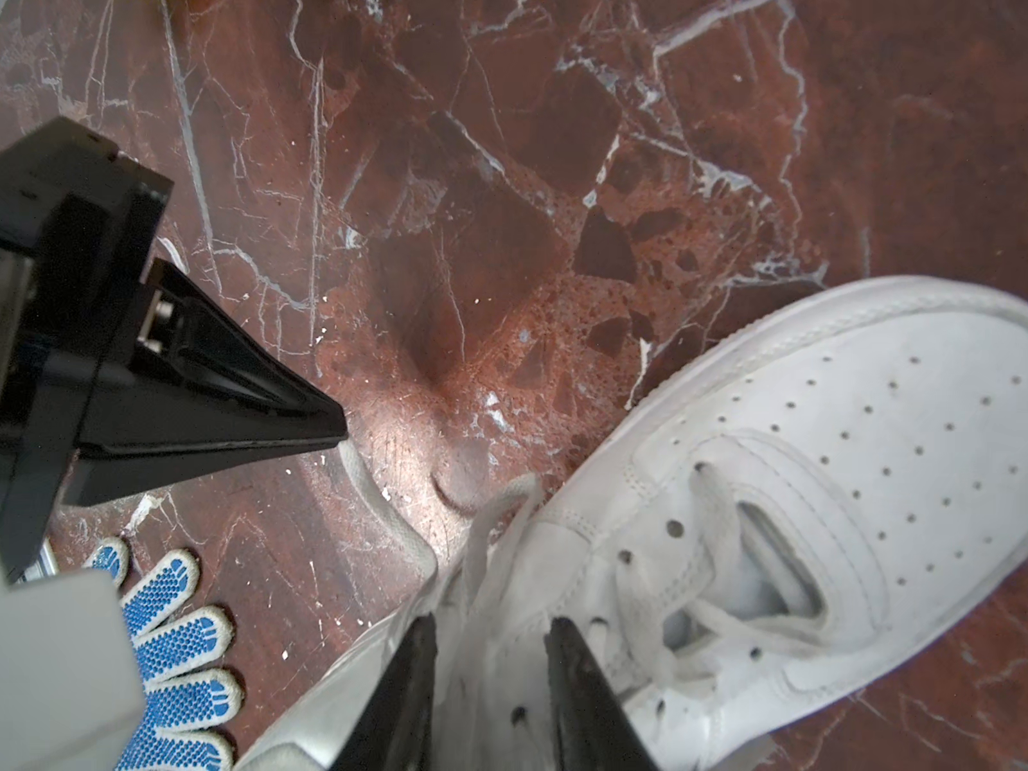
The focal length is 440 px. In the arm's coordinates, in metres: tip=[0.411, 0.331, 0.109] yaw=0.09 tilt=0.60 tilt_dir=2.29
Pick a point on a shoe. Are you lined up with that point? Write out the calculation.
Shoe: at (834, 480)
Where the gripper would land if lowered straight down: (502, 608)
Error right in the image ≈ 0.072 m
Error up in the image ≈ 0.031 m
Image right, in the arm's axes = (cos(yaw), sin(yaw)) = (cos(0.09), sin(0.09)) = (0.996, 0.090)
Image up, in the arm's axes = (-sin(yaw), cos(yaw)) = (-0.090, 0.996)
Move = error right × image right + error up × image up = 0.072 × (0.996, 0.090) + 0.031 × (-0.090, 0.996) = (0.069, 0.037) m
New position = tip + move = (0.411, 0.331) + (0.069, 0.037) = (0.480, 0.368) m
Length of the move = √(0.069² + 0.037²) = 0.078 m
Lined up (within 0.02 m)? 0.078 ≥ 0.02, so no
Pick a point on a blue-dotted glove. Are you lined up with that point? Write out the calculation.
Blue-dotted glove: at (191, 702)
Where the gripper would land if lowered straight down: (502, 608)
Error right in the image ≈ -0.230 m
Error up in the image ≈ -0.128 m
Image right, in the arm's axes = (cos(yaw), sin(yaw)) = (cos(0.09), sin(0.09)) = (0.996, 0.090)
Image up, in the arm's axes = (-sin(yaw), cos(yaw)) = (-0.090, 0.996)
Move = error right × image right + error up × image up = -0.230 × (0.996, 0.090) + (-0.128) × (-0.090, 0.996) = (-0.218, -0.148) m
New position = tip + move = (0.411, 0.331) + (-0.218, -0.148) = (0.193, 0.183) m
Length of the move = √((-0.218)² + (-0.148)²) = 0.263 m
Lined up (within 0.02 m)? 0.263 ≥ 0.02, so no
